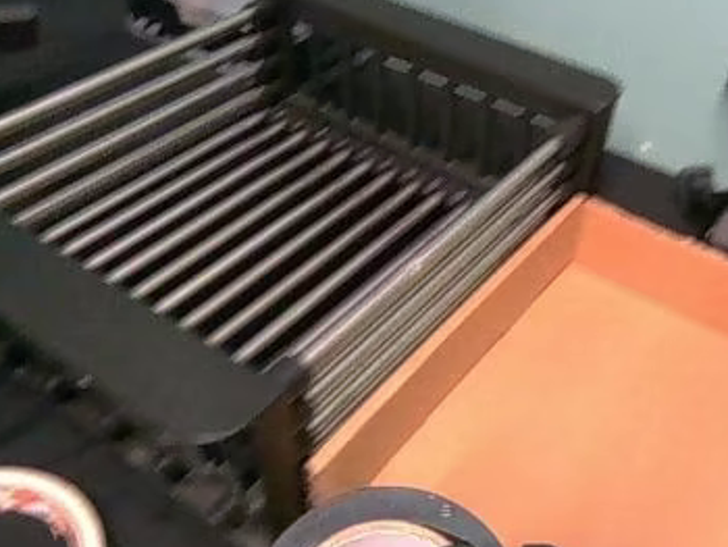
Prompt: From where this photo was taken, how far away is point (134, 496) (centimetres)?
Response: 32cm.

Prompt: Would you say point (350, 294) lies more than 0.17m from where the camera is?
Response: Yes.

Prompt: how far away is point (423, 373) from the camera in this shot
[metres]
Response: 0.32m.

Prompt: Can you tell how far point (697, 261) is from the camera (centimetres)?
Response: 36cm.

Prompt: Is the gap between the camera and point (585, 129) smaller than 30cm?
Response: No.

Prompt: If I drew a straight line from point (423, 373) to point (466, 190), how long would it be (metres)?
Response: 0.15m.

